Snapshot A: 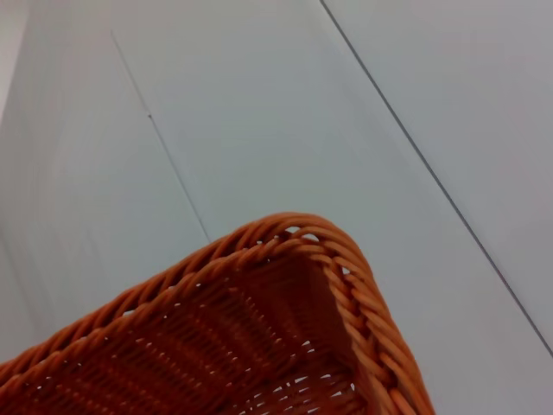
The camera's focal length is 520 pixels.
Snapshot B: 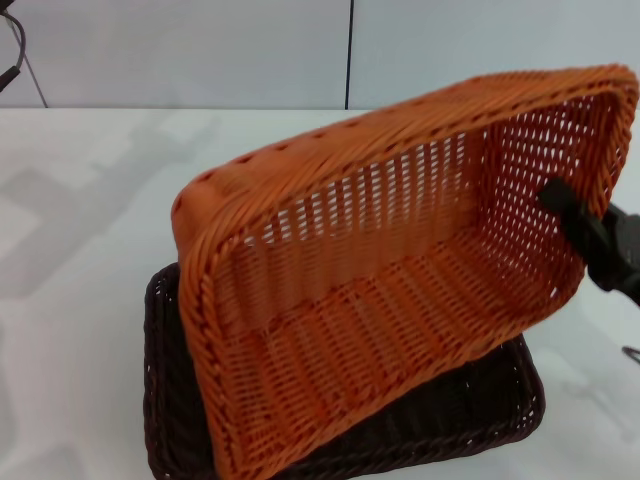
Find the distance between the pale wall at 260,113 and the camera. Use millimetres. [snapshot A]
Approximately 622 millimeters
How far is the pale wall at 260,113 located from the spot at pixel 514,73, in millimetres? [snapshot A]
Approximately 275 millimeters
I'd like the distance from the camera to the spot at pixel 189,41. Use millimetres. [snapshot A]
Approximately 679 millimeters
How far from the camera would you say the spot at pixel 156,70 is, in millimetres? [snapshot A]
Approximately 699 millimeters
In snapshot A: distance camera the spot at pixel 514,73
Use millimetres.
Approximately 491 millimeters
